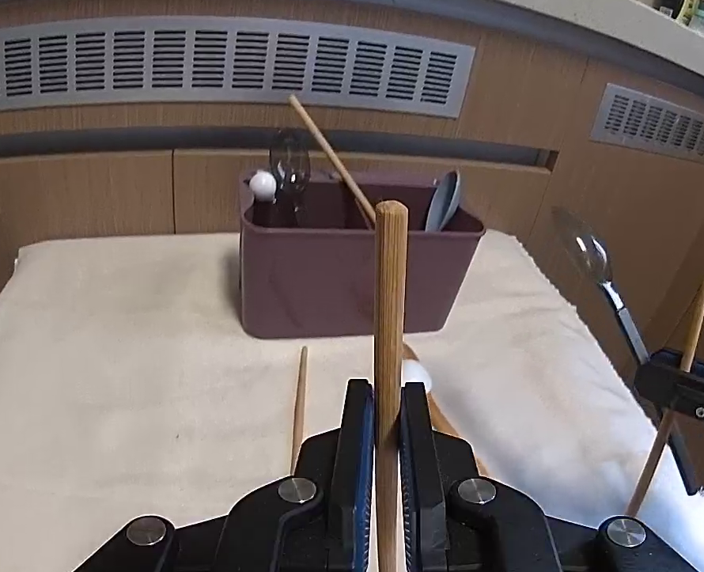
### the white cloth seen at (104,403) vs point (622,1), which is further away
point (622,1)

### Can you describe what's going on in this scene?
A black gripper is holding a wooden stick upright over a surface covered with a pale cloth. Behind it is a purplish bin with a few utensils in it, and more utensils are lying on the cloth or held at the right. Wood-look panels with metal vent grilles form the background.

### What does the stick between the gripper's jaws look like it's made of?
It looks like it's made of wood or bamboo.

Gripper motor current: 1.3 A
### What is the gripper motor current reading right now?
1.3 A

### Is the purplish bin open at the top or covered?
It is open at the top, with utensils sticking out.

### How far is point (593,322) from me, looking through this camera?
30.9 inches

